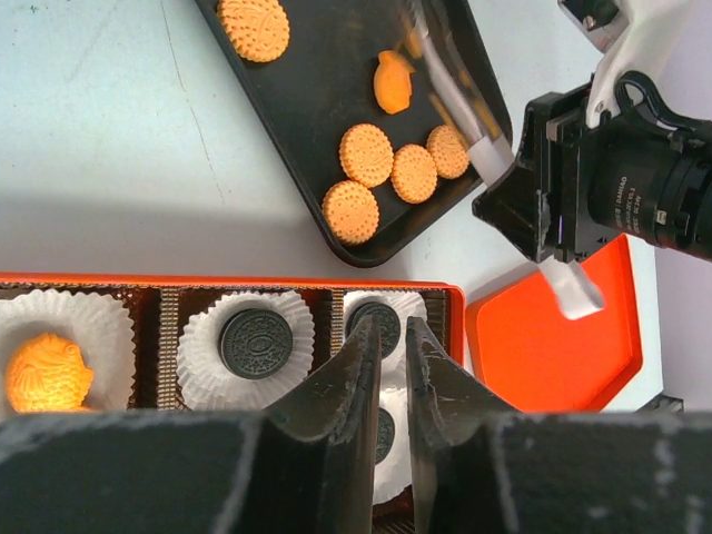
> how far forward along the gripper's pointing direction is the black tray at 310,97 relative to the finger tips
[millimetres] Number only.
238
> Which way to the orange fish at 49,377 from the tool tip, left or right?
left
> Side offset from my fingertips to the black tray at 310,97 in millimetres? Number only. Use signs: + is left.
61
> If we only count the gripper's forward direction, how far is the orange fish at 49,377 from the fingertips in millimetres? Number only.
25
